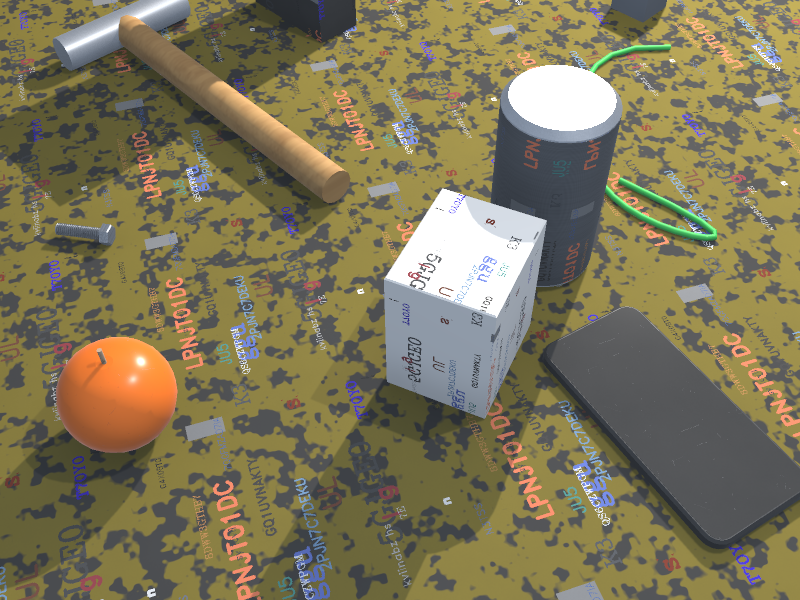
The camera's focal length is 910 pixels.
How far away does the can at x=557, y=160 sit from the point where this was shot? 0.486 metres.
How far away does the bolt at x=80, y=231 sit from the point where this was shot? 0.590 metres.
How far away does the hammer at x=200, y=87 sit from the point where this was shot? 0.666 metres.
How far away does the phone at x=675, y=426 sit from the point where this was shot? 0.491 metres.
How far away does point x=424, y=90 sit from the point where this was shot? 0.699 metres.
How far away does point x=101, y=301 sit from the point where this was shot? 0.562 metres.
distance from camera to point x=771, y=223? 0.603 metres.
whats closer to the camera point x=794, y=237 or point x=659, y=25 Point x=794, y=237.
